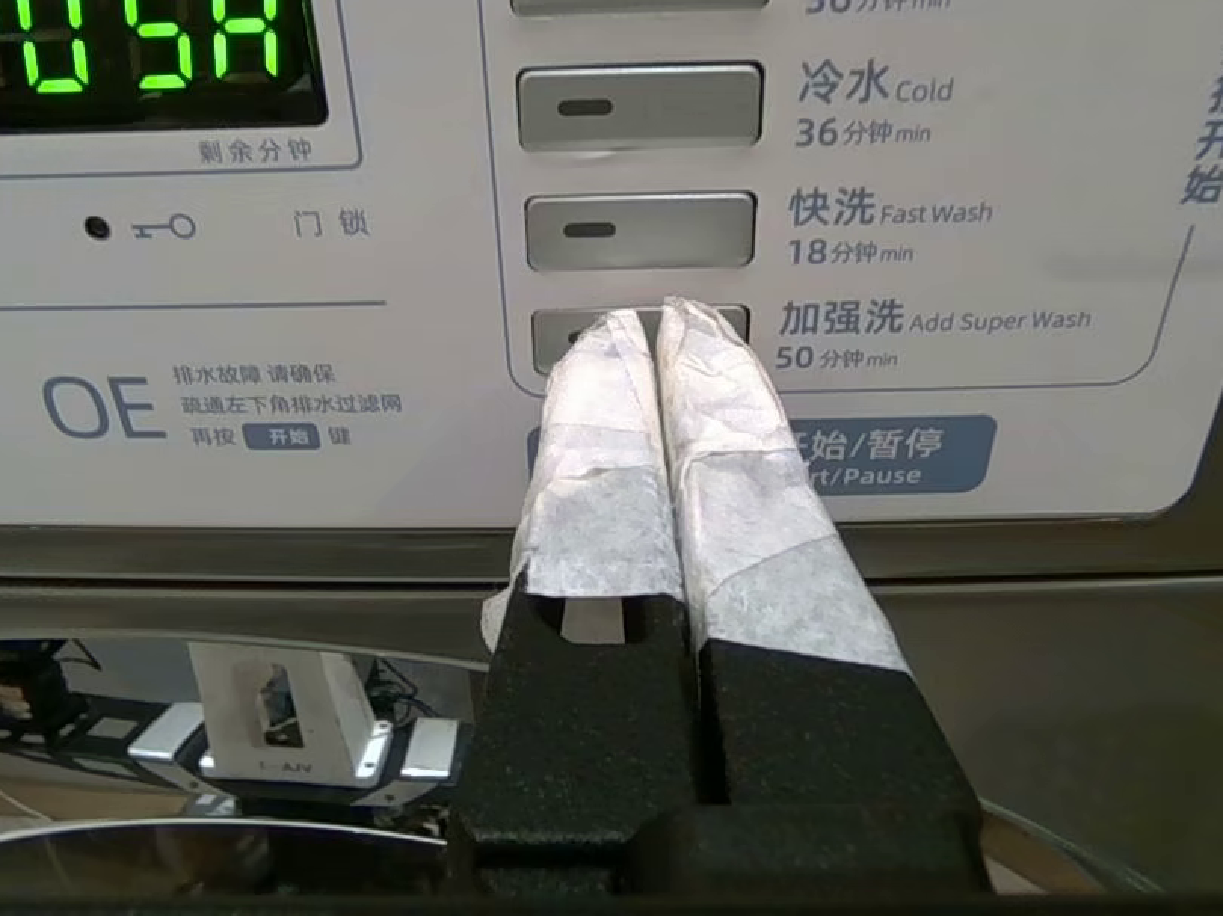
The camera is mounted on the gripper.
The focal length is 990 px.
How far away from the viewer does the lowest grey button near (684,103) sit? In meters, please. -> around 0.12 meters
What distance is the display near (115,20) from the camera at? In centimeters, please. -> around 12 centimeters
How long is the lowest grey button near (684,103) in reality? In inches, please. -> around 1 inch
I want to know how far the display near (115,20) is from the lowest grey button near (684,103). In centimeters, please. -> around 7 centimeters
